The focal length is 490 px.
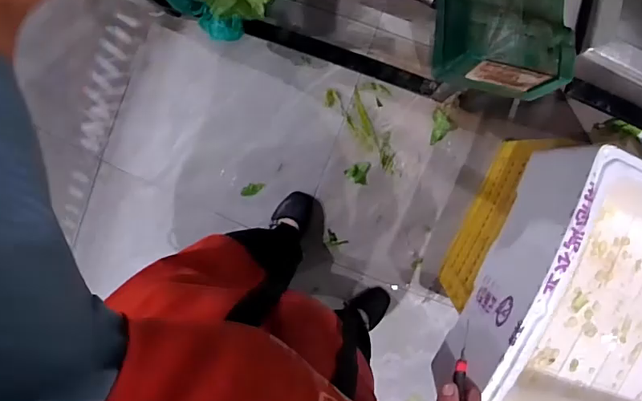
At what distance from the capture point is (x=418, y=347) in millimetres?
1270

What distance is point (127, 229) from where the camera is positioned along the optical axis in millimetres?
1241

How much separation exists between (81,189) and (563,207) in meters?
1.16

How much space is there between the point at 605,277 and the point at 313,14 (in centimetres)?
94.0

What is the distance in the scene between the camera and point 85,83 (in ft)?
4.11

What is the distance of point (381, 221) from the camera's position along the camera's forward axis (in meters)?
1.27

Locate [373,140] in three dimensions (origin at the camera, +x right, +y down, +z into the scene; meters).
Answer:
(0.135, -0.152, 1.250)

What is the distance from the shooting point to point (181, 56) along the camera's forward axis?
1254mm

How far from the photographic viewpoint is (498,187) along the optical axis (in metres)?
1.13

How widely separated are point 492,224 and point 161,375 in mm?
991

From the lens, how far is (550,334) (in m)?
0.85

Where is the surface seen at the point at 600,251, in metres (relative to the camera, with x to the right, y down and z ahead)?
(0.529, 0.116, 0.826)

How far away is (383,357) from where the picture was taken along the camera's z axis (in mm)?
1260

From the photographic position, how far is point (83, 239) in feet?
4.01

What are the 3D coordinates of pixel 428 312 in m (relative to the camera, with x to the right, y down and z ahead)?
(0.290, 0.305, 1.280)
